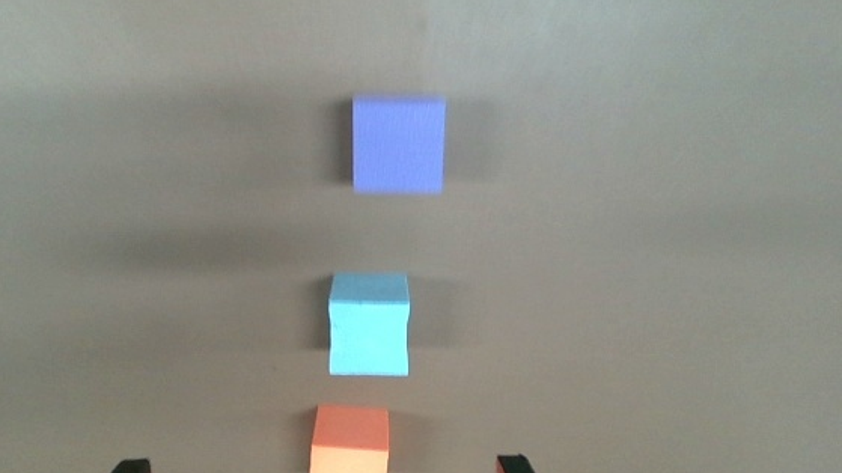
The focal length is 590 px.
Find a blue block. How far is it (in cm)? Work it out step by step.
Pixel: (371, 323)
Endpoints: (369, 274), (369, 375)
Span in pixels = 375 - 274 = 101 px
Real span ≈ 7.7 cm
Distance from the camera = focal length × real span / span in pixels = 590 × 7.7 / 101 = 45.0 cm
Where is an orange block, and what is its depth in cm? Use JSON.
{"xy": [348, 458], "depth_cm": 46.1}
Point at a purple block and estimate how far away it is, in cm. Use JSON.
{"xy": [398, 146], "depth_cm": 37.6}
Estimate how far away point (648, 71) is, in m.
0.410
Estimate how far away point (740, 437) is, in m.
0.514
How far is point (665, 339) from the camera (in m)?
0.482
